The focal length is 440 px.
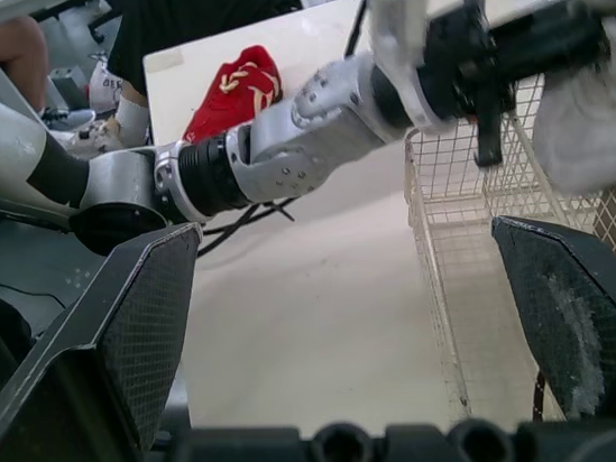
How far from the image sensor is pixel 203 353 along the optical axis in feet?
1.209

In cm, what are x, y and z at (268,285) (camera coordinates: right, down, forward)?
(-3.5, 4.9, 39.6)

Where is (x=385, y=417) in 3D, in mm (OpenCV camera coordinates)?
(56, 135, 317)

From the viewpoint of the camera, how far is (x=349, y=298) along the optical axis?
0.377 metres

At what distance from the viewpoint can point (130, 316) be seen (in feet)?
0.225

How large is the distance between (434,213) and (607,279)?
13.96 inches

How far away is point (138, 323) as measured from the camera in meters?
0.071

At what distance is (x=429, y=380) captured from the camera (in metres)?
0.326

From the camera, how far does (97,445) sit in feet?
0.216

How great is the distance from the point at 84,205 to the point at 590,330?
322 mm

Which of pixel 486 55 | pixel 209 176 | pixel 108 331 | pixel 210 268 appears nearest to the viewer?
pixel 108 331

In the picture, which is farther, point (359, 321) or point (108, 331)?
point (359, 321)

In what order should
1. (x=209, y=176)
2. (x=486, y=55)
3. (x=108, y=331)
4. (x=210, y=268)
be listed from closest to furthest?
(x=108, y=331), (x=486, y=55), (x=209, y=176), (x=210, y=268)

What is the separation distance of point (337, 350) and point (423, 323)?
0.239 ft

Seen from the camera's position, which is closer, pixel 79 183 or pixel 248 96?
pixel 79 183

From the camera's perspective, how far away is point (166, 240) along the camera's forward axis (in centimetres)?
8.6

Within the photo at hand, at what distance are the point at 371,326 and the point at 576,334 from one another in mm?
294

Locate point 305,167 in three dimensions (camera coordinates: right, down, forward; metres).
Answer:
(-0.001, -0.043, 0.296)

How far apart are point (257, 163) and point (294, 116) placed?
41 mm

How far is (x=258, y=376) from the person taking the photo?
1.153 ft

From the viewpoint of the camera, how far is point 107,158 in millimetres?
331

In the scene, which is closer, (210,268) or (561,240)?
(561,240)

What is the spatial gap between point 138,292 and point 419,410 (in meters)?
0.292
